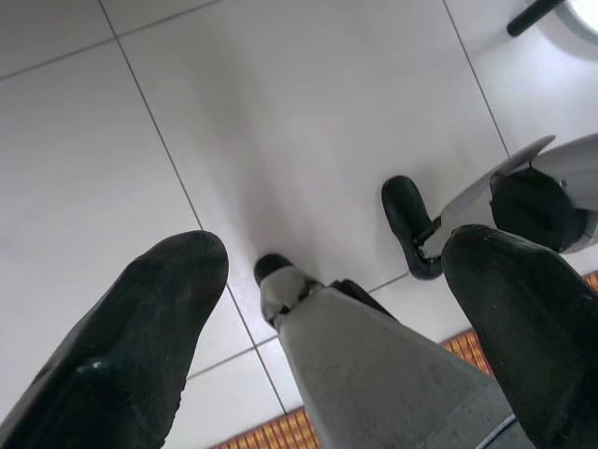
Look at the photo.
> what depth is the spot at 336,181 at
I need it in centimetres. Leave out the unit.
65.9
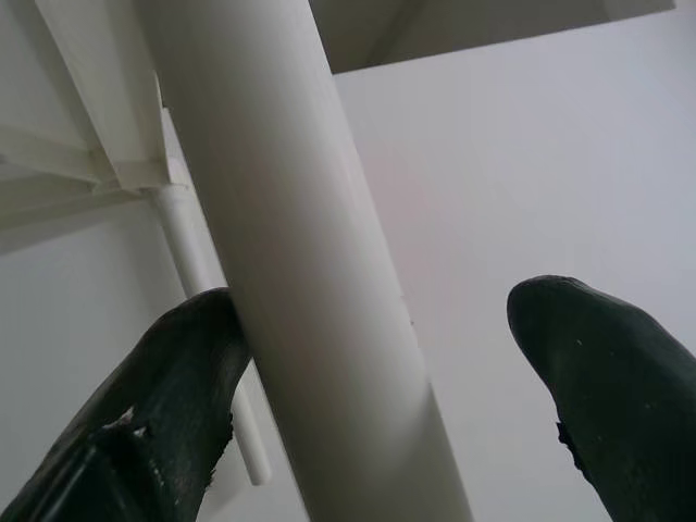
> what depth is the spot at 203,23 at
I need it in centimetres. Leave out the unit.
6.7
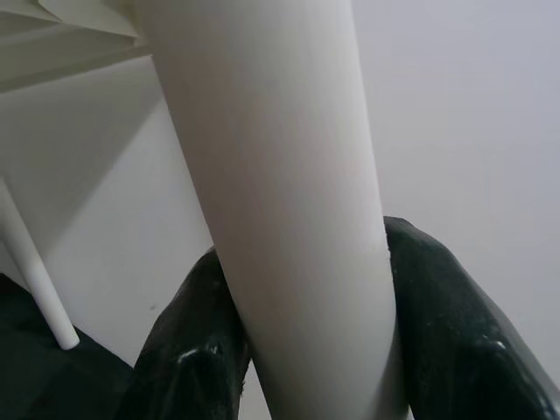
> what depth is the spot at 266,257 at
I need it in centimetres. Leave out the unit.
5.9
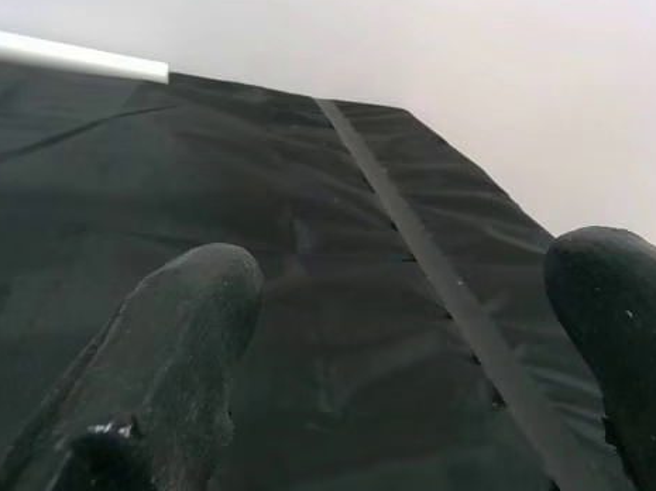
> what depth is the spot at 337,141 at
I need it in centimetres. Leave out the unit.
48.2
